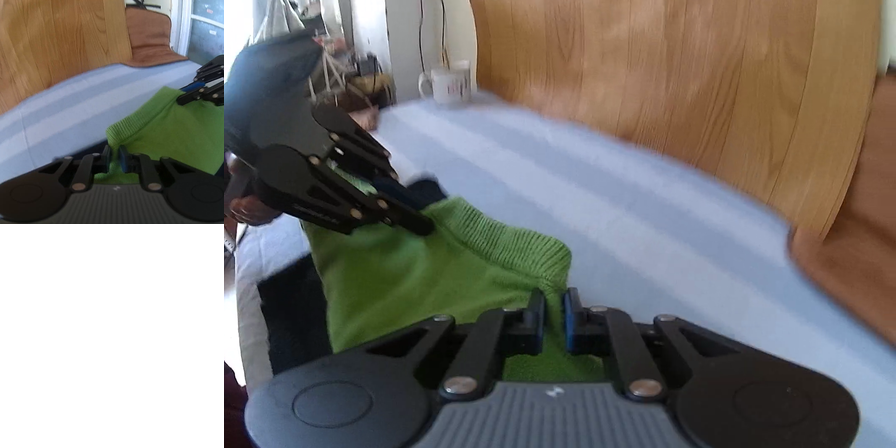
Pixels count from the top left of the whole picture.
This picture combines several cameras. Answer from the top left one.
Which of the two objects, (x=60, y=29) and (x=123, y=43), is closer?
(x=60, y=29)

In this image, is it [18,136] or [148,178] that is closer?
[148,178]

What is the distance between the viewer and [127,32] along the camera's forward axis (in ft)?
1.404

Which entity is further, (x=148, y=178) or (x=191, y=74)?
(x=191, y=74)

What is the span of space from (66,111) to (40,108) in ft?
0.283

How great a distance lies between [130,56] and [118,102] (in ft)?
0.945

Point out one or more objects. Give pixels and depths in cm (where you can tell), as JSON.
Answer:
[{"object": "pale blue sheet", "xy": [58, 110], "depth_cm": 28.7}, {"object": "green knit garment", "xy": [179, 127]}, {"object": "wooden panel", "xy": [44, 39], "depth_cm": 30.9}, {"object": "brown cushion", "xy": [149, 38], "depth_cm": 49.6}]

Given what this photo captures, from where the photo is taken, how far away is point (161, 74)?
387mm

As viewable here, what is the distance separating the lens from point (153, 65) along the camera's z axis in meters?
0.437

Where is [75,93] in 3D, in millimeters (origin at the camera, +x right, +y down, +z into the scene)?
(-100, -49, 336)

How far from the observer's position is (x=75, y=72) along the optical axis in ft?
1.397

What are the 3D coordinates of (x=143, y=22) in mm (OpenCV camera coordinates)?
(130, -384, 439)

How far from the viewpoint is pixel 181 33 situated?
52.0 centimetres

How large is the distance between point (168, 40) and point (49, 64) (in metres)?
0.588

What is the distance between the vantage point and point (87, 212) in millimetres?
40

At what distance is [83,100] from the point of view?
0.306 meters

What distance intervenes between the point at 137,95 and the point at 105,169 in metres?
0.238

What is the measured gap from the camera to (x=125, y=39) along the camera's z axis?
44.0cm
